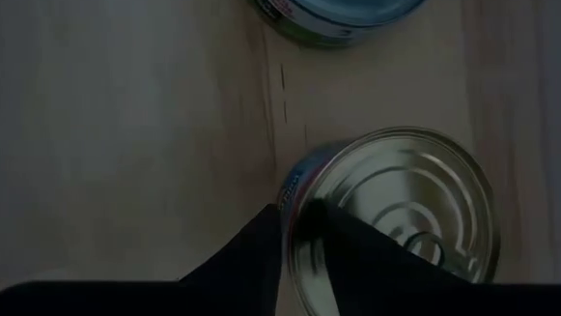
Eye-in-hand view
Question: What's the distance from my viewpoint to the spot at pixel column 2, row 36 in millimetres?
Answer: 115mm

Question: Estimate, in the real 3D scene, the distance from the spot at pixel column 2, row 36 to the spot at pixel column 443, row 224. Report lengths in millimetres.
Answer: 175mm

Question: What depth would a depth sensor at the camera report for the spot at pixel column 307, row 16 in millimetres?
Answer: 118mm

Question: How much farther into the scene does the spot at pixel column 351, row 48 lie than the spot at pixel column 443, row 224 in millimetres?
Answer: 37mm

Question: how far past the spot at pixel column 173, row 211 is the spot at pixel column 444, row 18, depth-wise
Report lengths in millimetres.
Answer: 25mm

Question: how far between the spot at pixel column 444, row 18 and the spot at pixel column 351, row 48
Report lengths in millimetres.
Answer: 53mm

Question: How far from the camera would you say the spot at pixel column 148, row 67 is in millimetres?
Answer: 127mm

